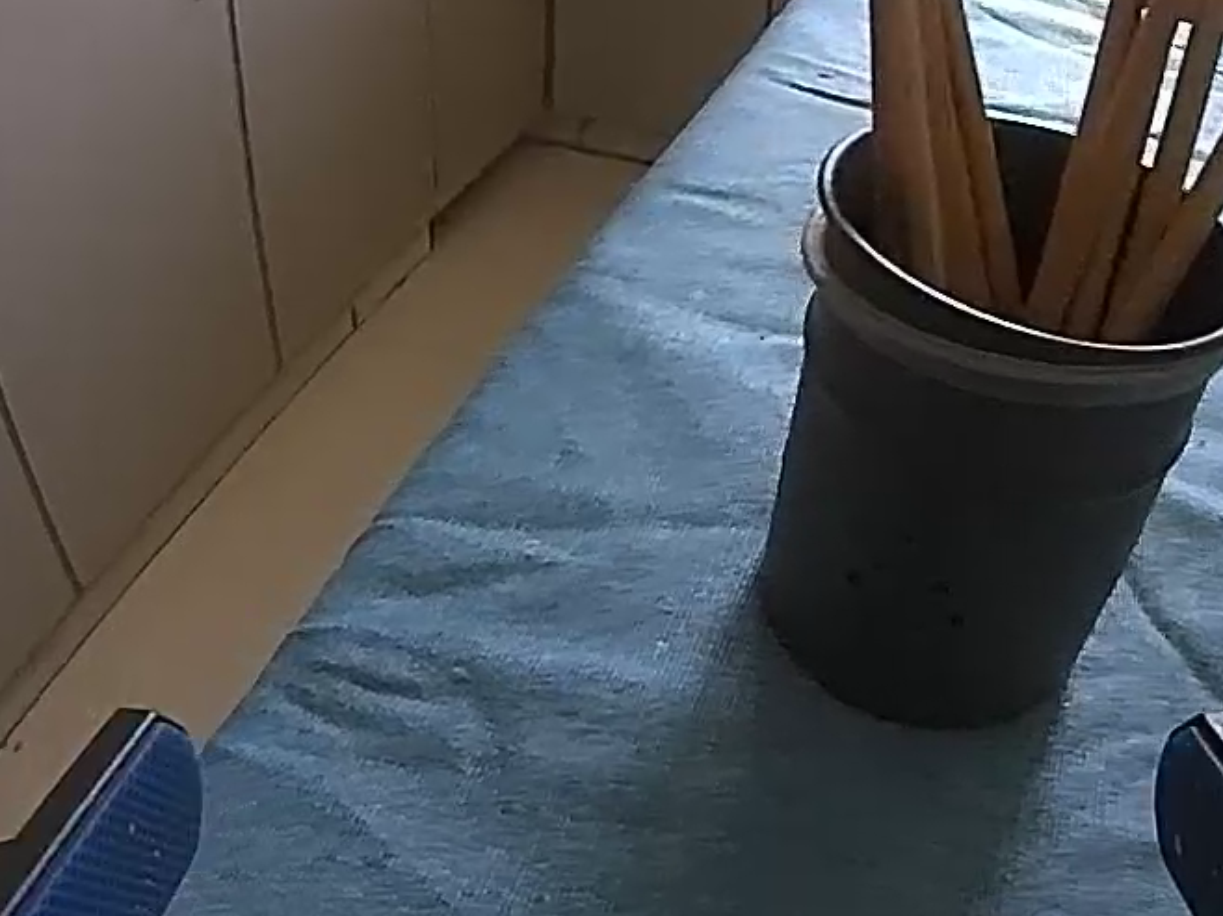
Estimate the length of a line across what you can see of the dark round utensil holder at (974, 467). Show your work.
Real size ≈ 6.8 cm
Edge pixels: (794, 407), (1154, 498)
Size in the image = sqrt((1154 - 794)^2 + (498 - 407)^2) = 371 px
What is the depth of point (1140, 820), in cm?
20.8
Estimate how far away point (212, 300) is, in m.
1.127
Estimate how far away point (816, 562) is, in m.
0.217
